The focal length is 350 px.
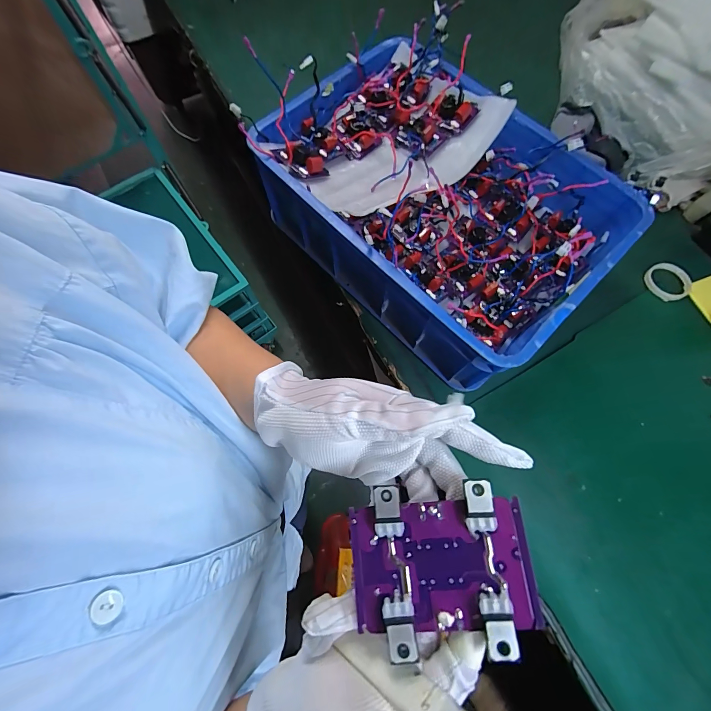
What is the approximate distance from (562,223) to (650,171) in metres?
0.38

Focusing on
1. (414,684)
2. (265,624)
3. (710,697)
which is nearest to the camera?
(414,684)

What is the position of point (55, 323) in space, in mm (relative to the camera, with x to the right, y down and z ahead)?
(-149, -16, 173)

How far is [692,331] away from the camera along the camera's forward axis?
0.73m

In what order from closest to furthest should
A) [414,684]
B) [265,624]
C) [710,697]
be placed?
[414,684] → [265,624] → [710,697]

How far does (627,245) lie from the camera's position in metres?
0.56

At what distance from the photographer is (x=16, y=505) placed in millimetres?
141

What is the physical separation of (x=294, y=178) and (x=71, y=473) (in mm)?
565

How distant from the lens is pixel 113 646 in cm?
15.3

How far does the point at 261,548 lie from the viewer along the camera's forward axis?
11.53 inches

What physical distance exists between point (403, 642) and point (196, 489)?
0.14m

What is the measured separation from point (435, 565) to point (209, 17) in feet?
4.79

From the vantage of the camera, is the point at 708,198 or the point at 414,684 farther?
the point at 708,198

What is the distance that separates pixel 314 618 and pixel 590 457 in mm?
644

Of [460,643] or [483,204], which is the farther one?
[483,204]

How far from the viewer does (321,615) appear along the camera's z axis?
0.20 metres

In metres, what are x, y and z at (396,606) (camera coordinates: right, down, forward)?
(0.023, 0.137, 0.189)

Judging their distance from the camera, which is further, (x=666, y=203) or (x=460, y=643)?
(x=666, y=203)

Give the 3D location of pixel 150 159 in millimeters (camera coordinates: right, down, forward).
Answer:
(-656, -627, 1112)

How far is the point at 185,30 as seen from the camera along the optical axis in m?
0.99

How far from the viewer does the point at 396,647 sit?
0.597 feet

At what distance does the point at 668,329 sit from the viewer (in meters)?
0.73
